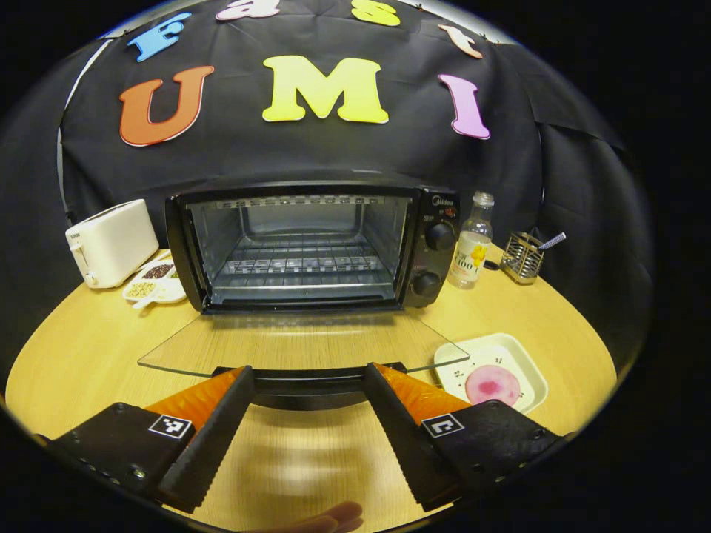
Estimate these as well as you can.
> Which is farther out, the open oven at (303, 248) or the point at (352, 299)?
The open oven at (303, 248).
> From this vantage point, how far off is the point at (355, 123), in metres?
0.566m.
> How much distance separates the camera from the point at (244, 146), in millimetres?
512mm.
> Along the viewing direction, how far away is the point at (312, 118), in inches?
20.9in.
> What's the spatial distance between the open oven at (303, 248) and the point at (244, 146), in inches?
15.6in.
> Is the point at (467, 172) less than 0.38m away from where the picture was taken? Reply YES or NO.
NO.
